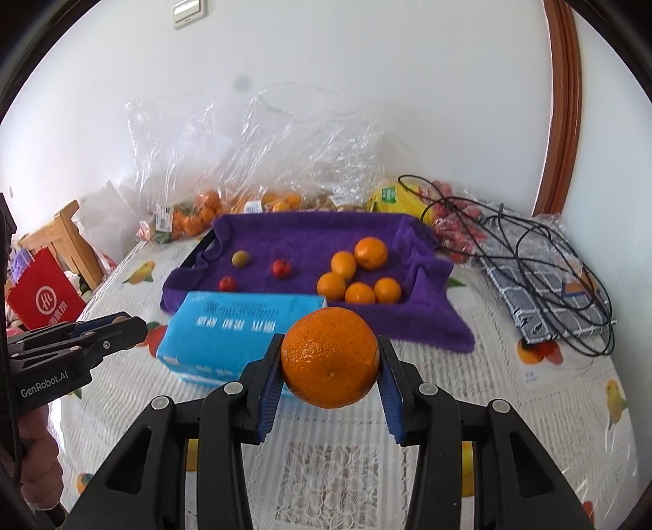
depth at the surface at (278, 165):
0.40 m
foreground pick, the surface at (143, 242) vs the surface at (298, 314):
the surface at (298, 314)
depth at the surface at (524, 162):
0.40 m
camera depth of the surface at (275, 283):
0.33 m
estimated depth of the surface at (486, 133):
0.38 m
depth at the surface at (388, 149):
0.44 m
